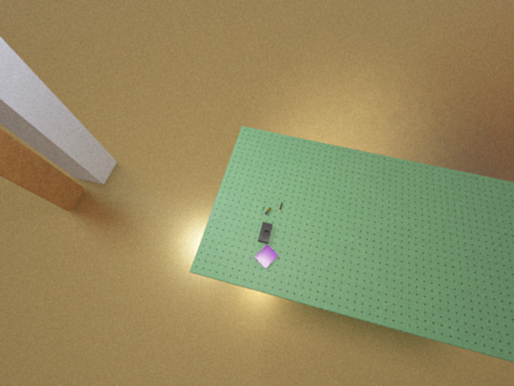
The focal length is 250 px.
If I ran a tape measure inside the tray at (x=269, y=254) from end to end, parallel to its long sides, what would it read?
7 centimeters
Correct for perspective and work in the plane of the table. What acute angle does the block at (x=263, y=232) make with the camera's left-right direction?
76°
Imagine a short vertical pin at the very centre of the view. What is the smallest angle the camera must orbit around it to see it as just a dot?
25°
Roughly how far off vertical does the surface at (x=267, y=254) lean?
90°
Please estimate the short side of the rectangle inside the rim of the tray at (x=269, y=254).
6 centimeters
